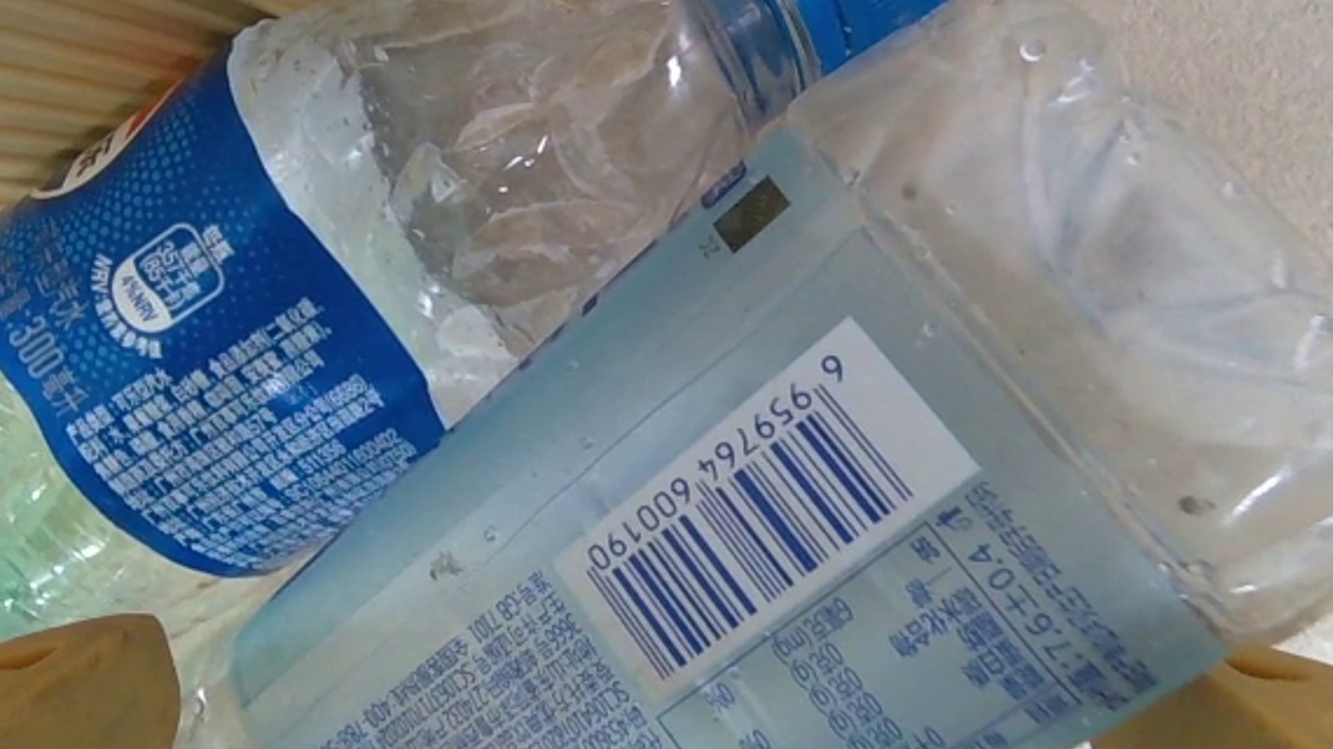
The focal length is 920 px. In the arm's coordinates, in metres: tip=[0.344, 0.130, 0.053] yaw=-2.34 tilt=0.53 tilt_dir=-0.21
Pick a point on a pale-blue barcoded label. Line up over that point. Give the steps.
Pale-blue barcoded label: pixel (819, 548)
Where the gripper would land: (632, 663)
Offset right in the image ≈ 0.021 m
Offset up in the image ≈ 0.017 m
Image right, in the arm's axes = (cos(yaw), sin(yaw)) = (cos(-2.34), sin(-2.34)) = (-0.696, -0.718)
Image up, in the arm's axes = (-sin(yaw), cos(yaw)) = (0.718, -0.696)
Move = offset right × image right + offset up × image up = 0.021 × (-0.696, -0.718) + 0.017 × (0.718, -0.696) = (-0.002, -0.027) m
New position = tip + move = (0.344, 0.130) + (-0.002, -0.027) = (0.342, 0.103) m
Length of the move = √((-0.002)² + (-0.027)²) = 0.027 m
Lined up before moving (within 0.02 m)? 0.027 ≥ 0.02, so no
